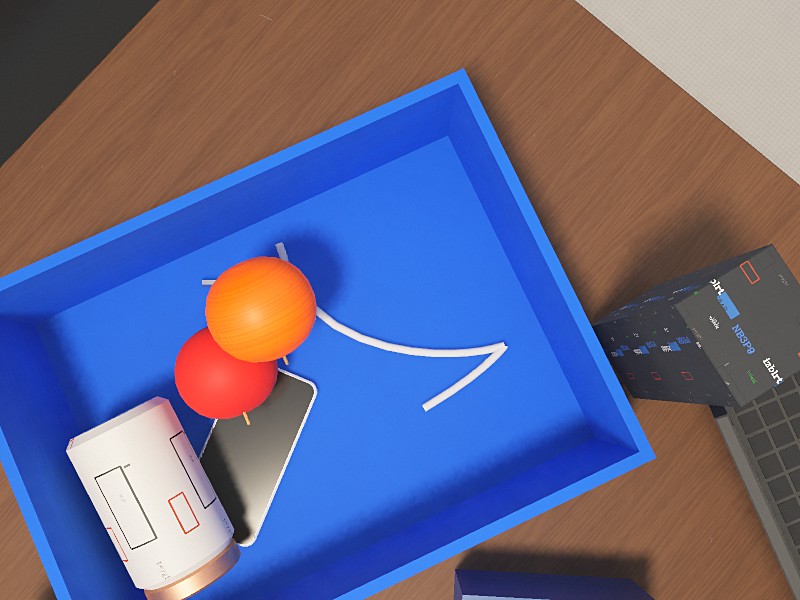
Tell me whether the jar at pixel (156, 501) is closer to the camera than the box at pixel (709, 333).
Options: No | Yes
No
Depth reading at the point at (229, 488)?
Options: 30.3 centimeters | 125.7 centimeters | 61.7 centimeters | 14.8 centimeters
61.7 centimeters
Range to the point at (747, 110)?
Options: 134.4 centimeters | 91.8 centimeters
134.4 centimeters
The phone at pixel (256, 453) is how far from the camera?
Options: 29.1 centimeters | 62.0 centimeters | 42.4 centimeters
62.0 centimeters
